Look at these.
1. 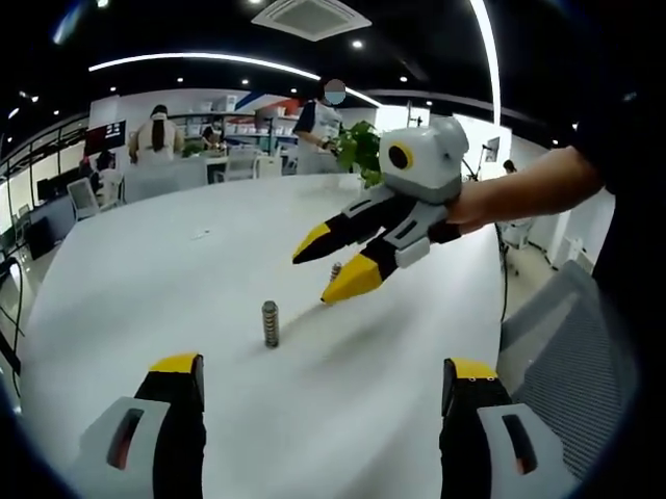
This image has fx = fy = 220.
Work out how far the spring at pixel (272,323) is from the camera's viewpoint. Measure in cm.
20.2 cm
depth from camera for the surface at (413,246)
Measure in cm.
17.1 cm
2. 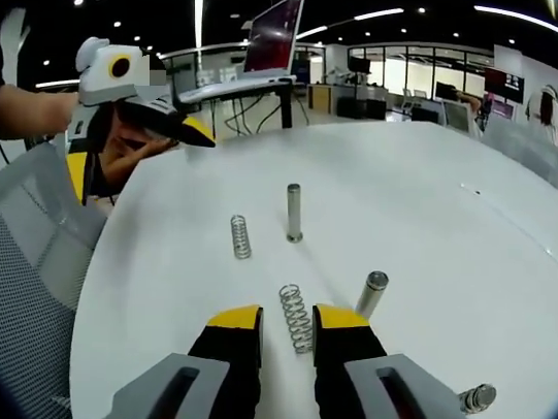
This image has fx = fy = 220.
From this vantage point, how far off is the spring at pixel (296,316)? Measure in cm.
13.9 cm
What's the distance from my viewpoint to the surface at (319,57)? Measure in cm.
483.4 cm
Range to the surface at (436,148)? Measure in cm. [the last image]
46.7 cm
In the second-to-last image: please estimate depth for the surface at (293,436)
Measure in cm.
13.2 cm
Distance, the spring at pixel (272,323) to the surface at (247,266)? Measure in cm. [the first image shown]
17.3 cm
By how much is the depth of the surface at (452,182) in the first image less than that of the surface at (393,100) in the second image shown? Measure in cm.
442.9 cm
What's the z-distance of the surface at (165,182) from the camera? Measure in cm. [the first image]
78.3 cm
